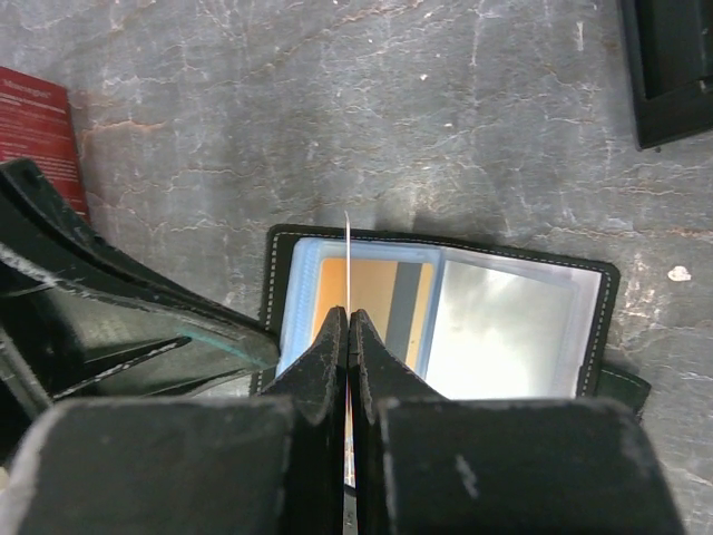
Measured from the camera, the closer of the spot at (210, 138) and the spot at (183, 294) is the spot at (183, 294).
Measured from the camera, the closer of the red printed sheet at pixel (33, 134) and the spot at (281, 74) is the spot at (281, 74).
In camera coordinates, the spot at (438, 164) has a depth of 205 mm.
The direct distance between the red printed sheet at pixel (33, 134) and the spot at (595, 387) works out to 357 mm.
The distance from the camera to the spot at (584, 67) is 176 mm.
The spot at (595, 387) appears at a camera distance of 184 mm.
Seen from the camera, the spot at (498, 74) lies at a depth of 190 mm.
